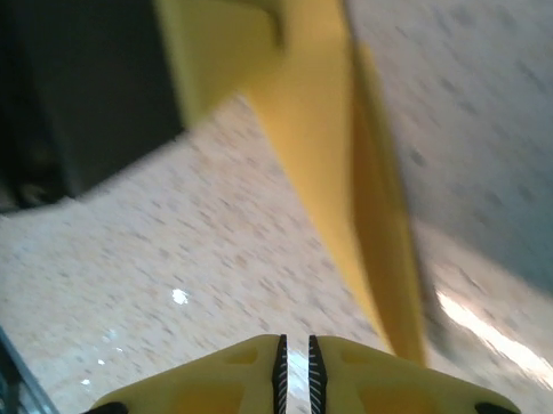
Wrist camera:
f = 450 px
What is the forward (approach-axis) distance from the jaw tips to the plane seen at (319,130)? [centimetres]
6 centimetres
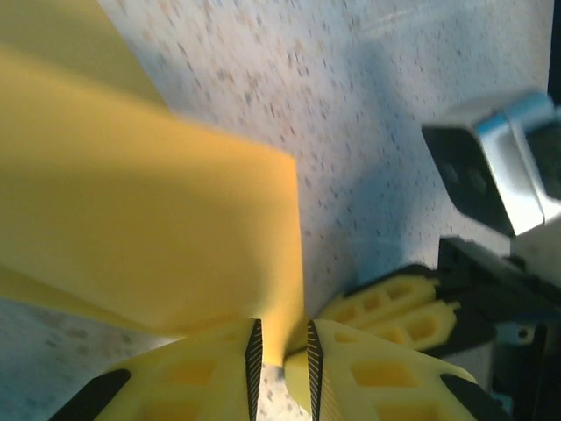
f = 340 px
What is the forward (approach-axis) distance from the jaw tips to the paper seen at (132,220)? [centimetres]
1 centimetre
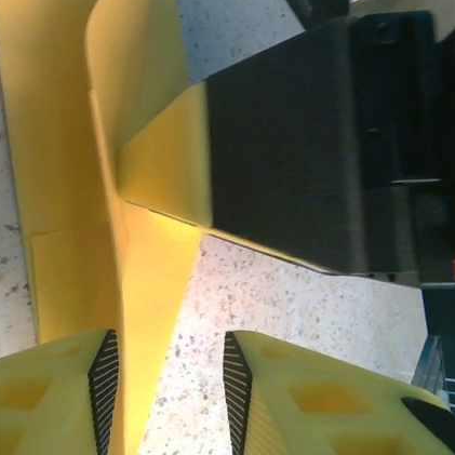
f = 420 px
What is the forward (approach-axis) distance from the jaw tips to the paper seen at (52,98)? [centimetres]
6 centimetres
